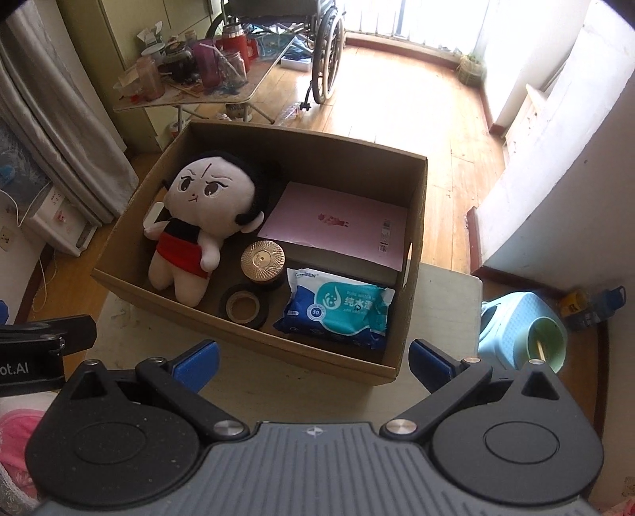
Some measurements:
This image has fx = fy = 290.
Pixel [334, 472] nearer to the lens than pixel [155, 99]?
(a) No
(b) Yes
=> (b) Yes
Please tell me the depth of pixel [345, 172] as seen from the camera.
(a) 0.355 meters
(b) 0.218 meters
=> (a) 0.355 meters
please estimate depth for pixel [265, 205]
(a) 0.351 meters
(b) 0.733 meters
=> (a) 0.351 meters
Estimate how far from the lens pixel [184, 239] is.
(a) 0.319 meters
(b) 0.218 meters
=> (a) 0.319 meters
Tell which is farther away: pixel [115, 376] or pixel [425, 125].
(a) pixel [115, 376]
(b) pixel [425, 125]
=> (b) pixel [425, 125]
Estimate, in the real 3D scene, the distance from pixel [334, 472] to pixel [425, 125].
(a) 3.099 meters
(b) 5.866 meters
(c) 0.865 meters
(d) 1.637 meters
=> (d) 1.637 meters
